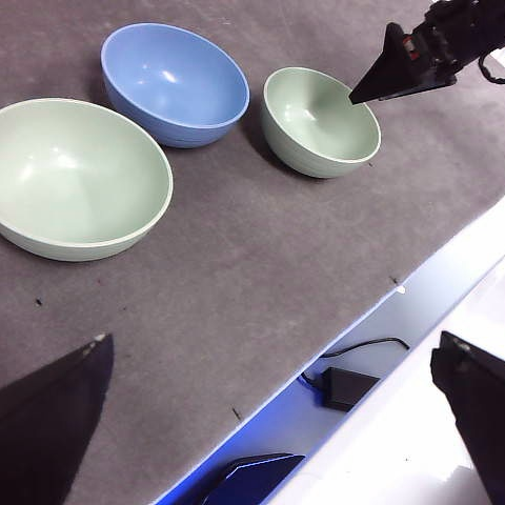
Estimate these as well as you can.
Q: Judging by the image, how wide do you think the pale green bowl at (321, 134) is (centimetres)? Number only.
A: 13.8
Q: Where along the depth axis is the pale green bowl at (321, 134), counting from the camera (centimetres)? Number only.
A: 56.7
